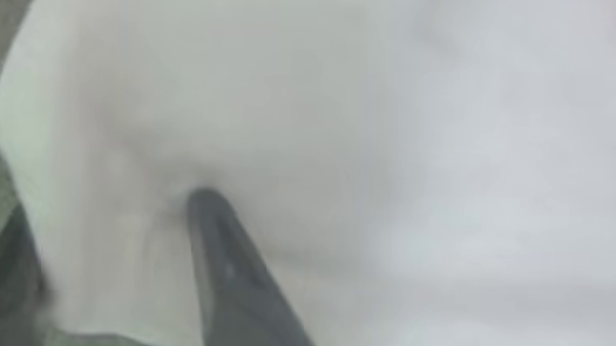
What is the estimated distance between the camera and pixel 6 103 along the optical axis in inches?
3.17

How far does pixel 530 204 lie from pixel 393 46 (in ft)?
0.127

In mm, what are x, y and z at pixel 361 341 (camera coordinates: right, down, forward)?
(10, 32, 116)

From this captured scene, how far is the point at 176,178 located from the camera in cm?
10.0

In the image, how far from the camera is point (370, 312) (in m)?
0.116

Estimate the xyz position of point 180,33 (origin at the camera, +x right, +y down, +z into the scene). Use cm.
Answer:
(-2.1, -2.3, 9.2)

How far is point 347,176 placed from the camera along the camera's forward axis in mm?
109

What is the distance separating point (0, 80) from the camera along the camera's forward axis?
7.9 cm

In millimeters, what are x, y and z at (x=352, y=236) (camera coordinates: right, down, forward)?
(8, 12, 111)

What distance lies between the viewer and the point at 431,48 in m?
0.106

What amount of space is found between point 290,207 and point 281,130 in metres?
0.014

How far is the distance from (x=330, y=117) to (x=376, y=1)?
0.021 meters

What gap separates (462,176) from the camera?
113 mm

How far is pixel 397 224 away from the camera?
11.3 cm

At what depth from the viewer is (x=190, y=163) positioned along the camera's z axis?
0.100 meters
